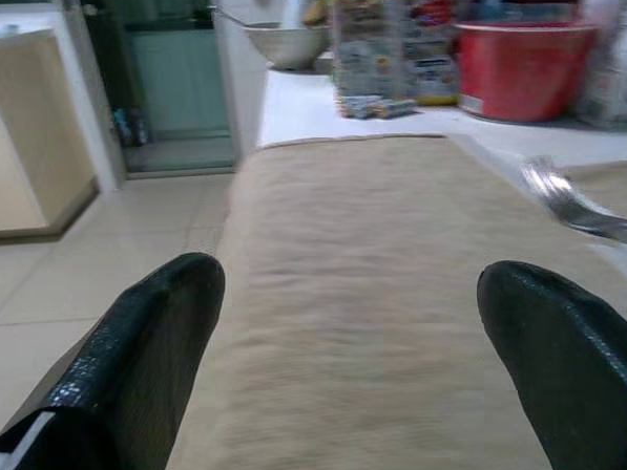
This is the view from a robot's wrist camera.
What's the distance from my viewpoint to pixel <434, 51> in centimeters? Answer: 44.0 cm from the camera.
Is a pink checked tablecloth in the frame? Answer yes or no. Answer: no
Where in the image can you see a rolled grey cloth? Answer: No rolled grey cloth in view, so I can't say.
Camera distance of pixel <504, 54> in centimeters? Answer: It's 37.8 cm away.
